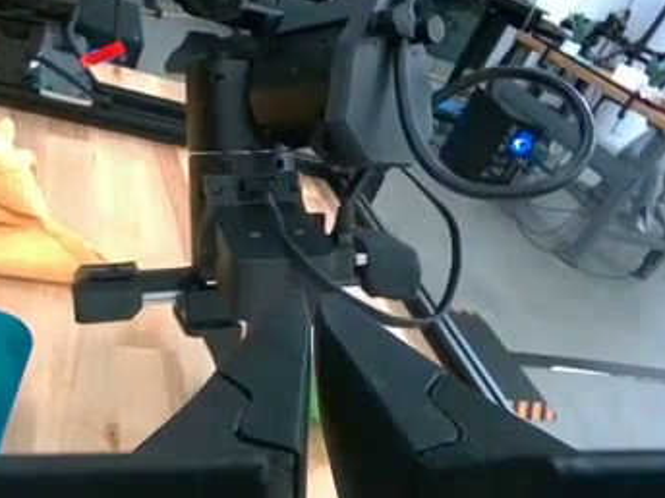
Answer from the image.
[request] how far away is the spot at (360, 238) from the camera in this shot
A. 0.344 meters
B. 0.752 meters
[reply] A. 0.344 meters
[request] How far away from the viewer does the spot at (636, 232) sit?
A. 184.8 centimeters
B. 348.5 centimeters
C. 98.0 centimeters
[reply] B. 348.5 centimeters
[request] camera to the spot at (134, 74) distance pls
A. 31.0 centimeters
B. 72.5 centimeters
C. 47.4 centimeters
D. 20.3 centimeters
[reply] B. 72.5 centimeters
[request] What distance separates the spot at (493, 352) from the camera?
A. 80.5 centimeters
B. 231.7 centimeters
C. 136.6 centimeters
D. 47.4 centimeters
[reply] B. 231.7 centimeters
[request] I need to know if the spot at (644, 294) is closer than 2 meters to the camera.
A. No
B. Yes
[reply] A. No
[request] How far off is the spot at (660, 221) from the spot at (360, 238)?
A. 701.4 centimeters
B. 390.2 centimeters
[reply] B. 390.2 centimeters
